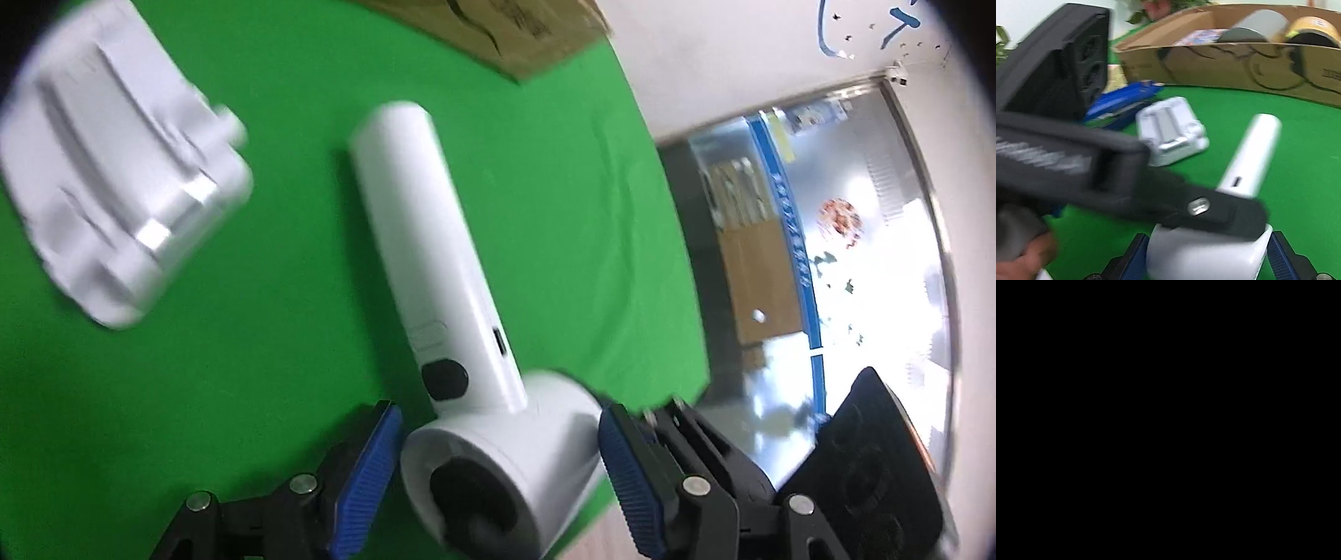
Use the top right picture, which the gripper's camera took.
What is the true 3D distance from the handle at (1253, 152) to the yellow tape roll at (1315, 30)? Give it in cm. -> Around 19.1 cm
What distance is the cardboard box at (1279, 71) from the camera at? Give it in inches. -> Around 9.7 in
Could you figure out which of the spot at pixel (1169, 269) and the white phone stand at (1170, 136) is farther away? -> The white phone stand at (1170, 136)
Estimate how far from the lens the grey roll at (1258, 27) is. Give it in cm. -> Around 25.7 cm
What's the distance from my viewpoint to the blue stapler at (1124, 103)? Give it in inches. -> Around 11.5 in
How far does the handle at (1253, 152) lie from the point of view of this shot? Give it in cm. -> Around 16.6 cm
